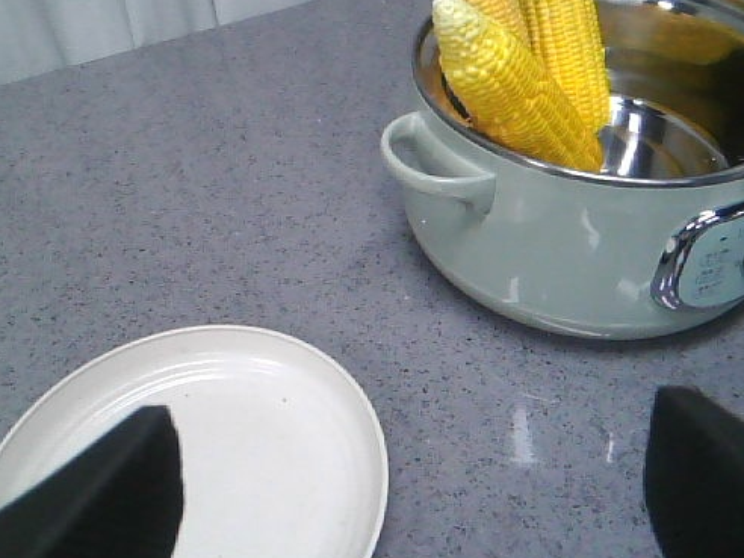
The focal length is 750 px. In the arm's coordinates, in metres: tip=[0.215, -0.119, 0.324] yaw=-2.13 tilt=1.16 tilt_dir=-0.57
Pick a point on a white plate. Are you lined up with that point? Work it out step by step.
White plate: pixel (283, 446)
Going straight down, the gripper lands: below the image
Offset right in the image ≈ -0.062 m
Offset up in the image ≈ 0.146 m
Image right, in the arm's axes = (cos(yaw), sin(yaw)) = (cos(-2.13), sin(-2.13)) = (-0.531, -0.848)
Image up, in the arm's axes = (-sin(yaw), cos(yaw)) = (0.848, -0.531)
Move = offset right × image right + offset up × image up = -0.062 × (-0.531, -0.848) + 0.146 × (0.848, -0.531) = (0.157, -0.025) m
Goal = tip + move = (0.215, -0.119) + (0.157, -0.025) = (0.372, -0.144) m
Length of the move = √(0.157² + (-0.025)²) = 0.159 m
Lined up (within 0.02 m)? 0.159 ≥ 0.02, so no
